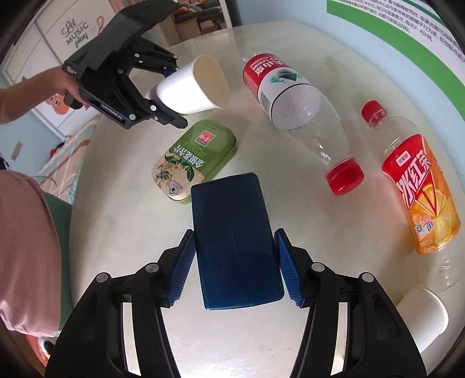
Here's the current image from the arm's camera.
Input: I want the one farther from the camera, the green tin at x=195, y=161 or the dark blue box at x=235, y=247.
1) the green tin
2) the dark blue box
Output: 1)
Input: width check, the dark blue box at x=235, y=247 vs 2 cm: is it wider
1) No
2) Yes
Output: 2)
Input: the depth at the table at x=122, y=233?
1) 8.7 cm
2) 17.9 cm
Output: 2)
